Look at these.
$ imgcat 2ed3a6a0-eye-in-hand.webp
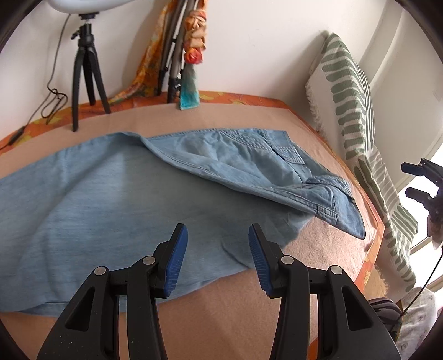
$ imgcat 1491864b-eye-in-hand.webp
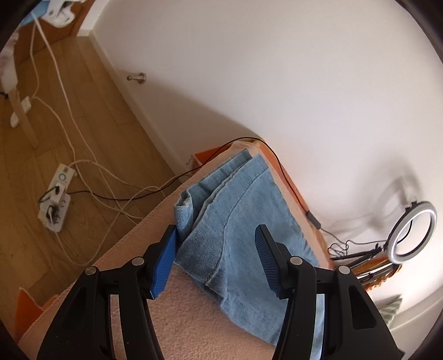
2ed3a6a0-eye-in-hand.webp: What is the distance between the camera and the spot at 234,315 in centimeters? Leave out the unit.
16.6
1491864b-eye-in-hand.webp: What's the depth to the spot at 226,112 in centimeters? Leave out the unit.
45.5
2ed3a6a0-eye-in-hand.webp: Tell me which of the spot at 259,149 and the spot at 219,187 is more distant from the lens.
spot at 259,149
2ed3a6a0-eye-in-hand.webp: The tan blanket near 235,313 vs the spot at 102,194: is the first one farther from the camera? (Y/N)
N
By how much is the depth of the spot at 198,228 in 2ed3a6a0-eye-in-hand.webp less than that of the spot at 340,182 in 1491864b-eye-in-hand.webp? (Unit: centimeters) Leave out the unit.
18.9
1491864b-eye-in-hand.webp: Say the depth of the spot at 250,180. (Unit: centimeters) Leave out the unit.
24.1
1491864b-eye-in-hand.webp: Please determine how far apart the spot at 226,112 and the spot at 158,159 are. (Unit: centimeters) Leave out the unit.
29.7
